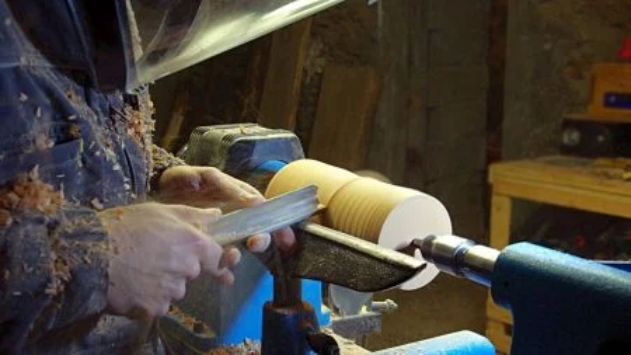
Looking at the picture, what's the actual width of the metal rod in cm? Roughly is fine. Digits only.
3
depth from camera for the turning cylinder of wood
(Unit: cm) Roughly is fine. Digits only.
118
